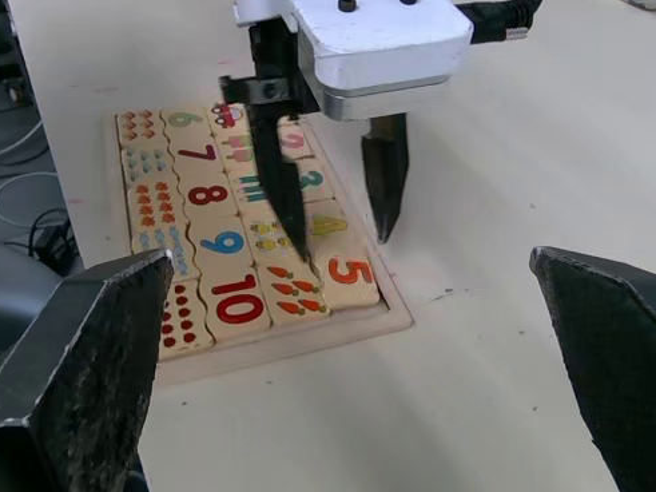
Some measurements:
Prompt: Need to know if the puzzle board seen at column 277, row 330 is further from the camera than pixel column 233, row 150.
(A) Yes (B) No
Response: B

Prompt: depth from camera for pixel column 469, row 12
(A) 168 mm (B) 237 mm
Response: A

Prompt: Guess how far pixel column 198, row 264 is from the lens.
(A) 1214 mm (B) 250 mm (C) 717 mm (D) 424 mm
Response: B

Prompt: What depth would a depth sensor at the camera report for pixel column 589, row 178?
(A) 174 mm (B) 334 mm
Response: B

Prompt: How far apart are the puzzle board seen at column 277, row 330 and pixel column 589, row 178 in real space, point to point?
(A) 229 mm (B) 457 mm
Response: A

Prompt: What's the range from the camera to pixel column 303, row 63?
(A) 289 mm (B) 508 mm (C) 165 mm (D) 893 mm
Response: C

